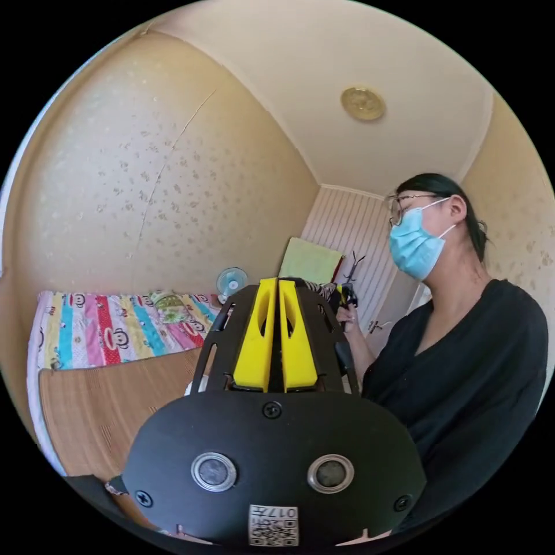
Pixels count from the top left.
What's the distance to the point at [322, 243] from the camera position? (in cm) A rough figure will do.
317 centimetres.
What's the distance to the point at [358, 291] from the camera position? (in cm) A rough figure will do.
262 centimetres.
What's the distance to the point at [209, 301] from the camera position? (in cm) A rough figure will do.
193 centimetres.
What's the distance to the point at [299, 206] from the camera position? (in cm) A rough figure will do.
301 centimetres.
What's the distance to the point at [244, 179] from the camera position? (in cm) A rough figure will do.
180 centimetres.
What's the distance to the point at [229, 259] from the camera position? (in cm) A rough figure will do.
219 centimetres.
